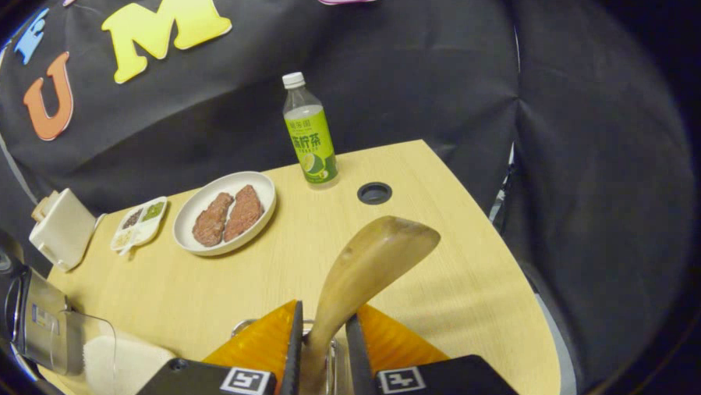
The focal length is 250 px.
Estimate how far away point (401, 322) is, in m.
0.220
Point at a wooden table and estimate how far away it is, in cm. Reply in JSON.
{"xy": [444, 286], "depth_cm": 23.7}
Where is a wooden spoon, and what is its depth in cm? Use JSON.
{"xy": [358, 279], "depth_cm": 9.6}
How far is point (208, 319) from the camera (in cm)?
27.2
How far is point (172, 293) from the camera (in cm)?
31.7
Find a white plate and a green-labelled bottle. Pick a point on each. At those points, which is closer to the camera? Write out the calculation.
White plate: at (225, 212), depth ≈ 43.4 cm
Green-labelled bottle: at (307, 134), depth ≈ 35.8 cm
Compare the depths: 35.8 < 43.4
Answer: green-labelled bottle
